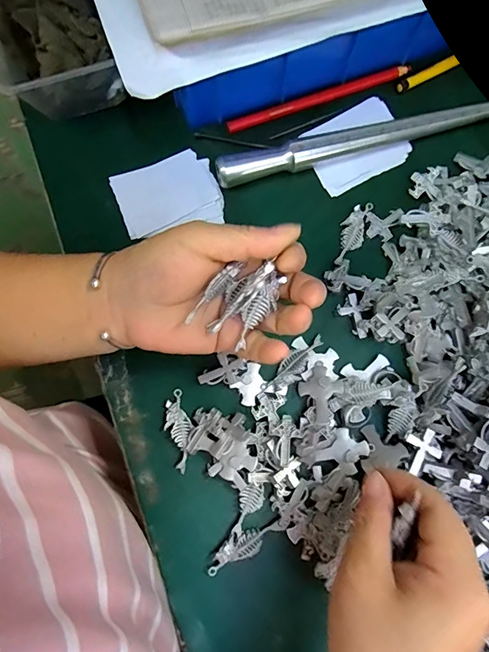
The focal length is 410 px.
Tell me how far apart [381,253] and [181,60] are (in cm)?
19.5

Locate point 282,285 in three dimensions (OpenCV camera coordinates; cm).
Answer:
(2.3, -2.5, 25.0)

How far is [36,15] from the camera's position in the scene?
1.029 ft

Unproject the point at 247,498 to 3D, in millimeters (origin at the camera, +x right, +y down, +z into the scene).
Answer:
(2, 121, 286)

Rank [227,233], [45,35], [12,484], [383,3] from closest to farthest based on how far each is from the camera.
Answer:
[12,484] < [227,233] < [383,3] < [45,35]

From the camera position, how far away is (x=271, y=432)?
285 mm

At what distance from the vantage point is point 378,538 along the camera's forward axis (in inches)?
8.20

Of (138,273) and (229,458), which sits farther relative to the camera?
(229,458)

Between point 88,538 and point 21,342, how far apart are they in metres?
0.117

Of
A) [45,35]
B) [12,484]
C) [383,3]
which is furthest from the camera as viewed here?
[45,35]

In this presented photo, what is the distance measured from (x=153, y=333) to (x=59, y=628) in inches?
5.35

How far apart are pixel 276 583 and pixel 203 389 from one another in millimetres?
143

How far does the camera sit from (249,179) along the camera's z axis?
0.320m

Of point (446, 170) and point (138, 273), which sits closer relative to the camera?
point (138, 273)

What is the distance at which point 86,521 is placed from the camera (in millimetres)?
193

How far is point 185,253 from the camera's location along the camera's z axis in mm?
214

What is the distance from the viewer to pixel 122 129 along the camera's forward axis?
36.5 cm

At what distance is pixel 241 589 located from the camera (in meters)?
0.279

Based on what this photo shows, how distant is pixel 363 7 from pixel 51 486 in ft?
1.057

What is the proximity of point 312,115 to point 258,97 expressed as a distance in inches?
1.93

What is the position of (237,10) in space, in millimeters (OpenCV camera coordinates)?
(-4, -185, 239)

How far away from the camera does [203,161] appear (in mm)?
334

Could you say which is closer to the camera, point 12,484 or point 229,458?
point 12,484
